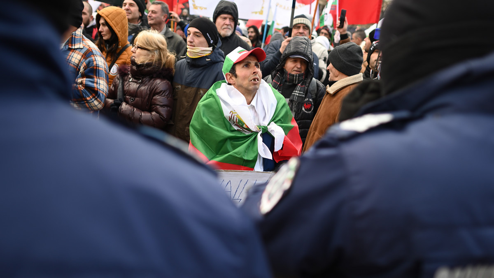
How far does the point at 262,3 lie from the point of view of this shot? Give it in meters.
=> It's 4.97 m away.
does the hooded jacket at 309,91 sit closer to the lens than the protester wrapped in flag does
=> nope
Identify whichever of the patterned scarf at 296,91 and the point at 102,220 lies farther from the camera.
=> My answer is the patterned scarf at 296,91.
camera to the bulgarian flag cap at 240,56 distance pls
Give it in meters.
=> 3.61 m.
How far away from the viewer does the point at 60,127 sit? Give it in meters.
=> It's roughly 1.71 m from the lens.
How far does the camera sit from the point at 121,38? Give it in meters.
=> Roughly 4.10 m from the viewpoint.
